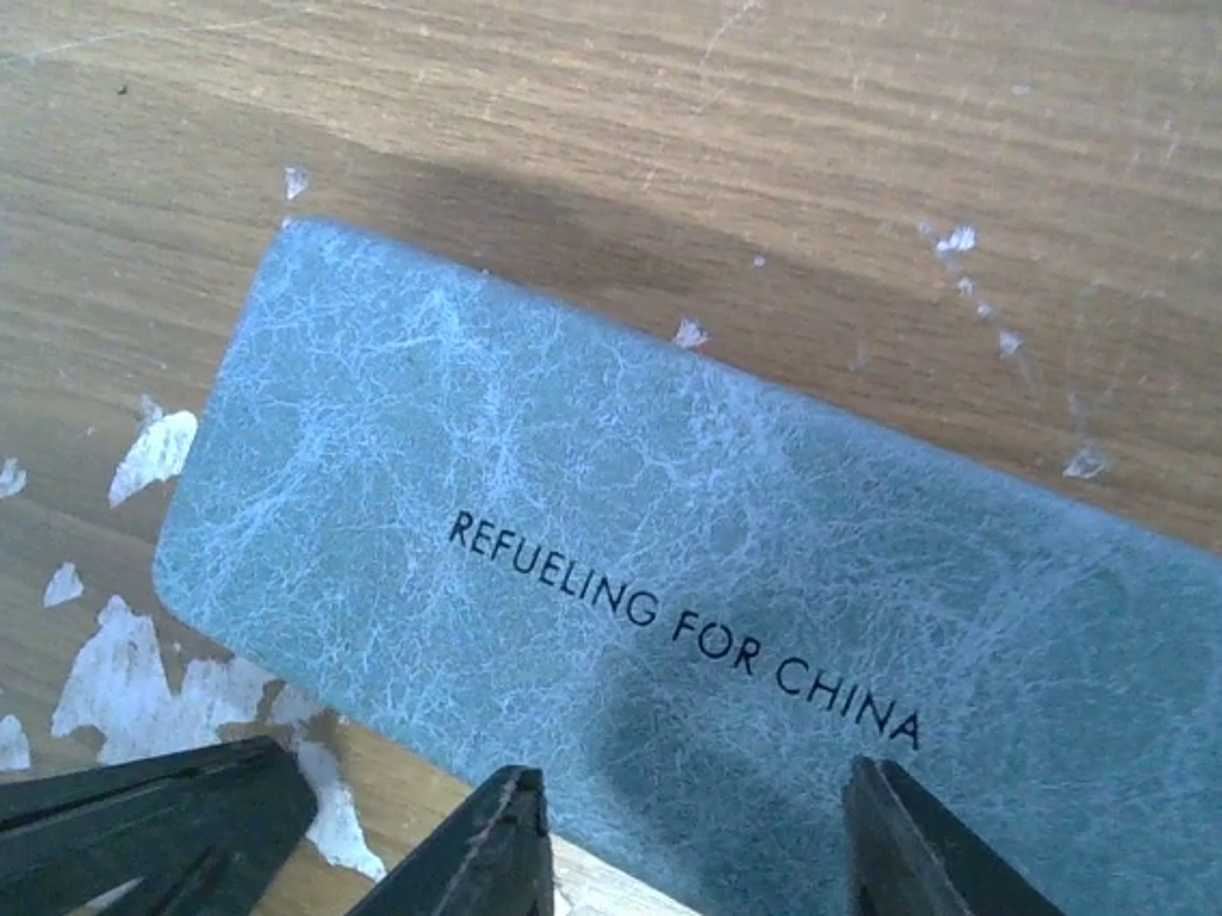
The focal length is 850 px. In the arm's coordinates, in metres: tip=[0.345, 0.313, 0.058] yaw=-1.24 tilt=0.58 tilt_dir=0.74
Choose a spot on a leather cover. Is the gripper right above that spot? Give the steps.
Leather cover: at (529, 533)
Where the gripper would land: (715, 791)
Error right in the picture ≈ -0.025 m
Error up in the picture ≈ 0.032 m
Picture right, in the arm's axes = (cos(yaw), sin(yaw)) = (cos(-1.24), sin(-1.24)) = (0.325, -0.946)
Picture up, in the arm's axes = (-sin(yaw), cos(yaw)) = (0.946, 0.325)
Move = error right × picture right + error up × picture up = -0.025 × (0.325, -0.946) + 0.032 × (0.946, 0.325) = (0.022, 0.034) m
New position = tip + move = (0.345, 0.313) + (0.022, 0.034) = (0.367, 0.347) m
Length of the move = √(0.022² + 0.034²) = 0.040 m
Lined up (within 0.02 m)? 0.040 ≥ 0.02, so no
